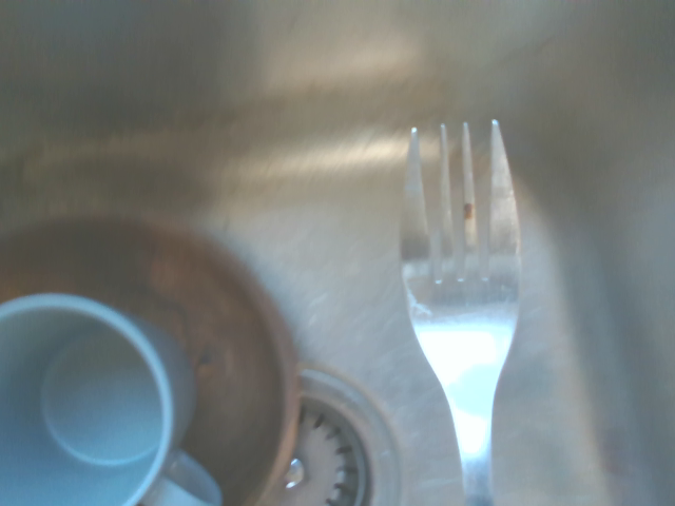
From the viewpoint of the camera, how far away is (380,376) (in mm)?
336

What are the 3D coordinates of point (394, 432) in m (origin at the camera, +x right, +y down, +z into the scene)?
(0.029, 0.097, 0.333)

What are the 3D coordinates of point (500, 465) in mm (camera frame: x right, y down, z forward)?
(82, 112, 329)

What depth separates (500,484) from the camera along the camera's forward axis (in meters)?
0.327

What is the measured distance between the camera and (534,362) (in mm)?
335

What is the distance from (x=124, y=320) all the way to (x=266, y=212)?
11.0 centimetres

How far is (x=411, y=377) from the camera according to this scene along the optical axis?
0.336 meters

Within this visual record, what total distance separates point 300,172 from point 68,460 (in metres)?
0.184

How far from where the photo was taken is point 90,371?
319 mm

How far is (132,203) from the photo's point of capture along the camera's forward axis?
350 millimetres

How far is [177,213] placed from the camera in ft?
1.145

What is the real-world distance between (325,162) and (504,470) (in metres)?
0.185

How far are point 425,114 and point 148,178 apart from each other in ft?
0.504

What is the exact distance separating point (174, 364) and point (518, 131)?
0.665 feet

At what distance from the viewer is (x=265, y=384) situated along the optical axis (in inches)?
12.39

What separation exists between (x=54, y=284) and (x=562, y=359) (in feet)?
0.859

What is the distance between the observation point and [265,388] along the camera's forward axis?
315 mm

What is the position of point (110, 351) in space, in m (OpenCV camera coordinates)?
(-0.114, 0.052, 0.320)
